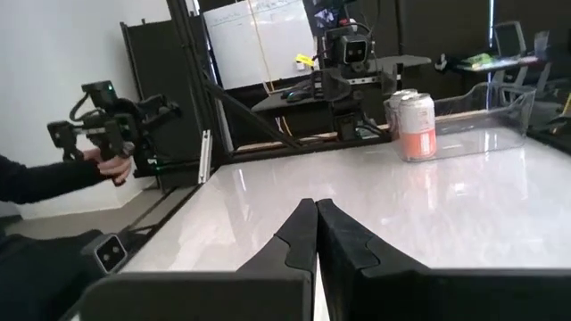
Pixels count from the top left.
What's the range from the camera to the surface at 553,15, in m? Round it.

2.47

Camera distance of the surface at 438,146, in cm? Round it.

62

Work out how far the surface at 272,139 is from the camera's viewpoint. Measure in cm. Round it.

90

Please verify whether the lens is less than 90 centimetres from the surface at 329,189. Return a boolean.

True

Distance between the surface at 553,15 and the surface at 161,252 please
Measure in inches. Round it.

137

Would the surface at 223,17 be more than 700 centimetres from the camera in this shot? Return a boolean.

False

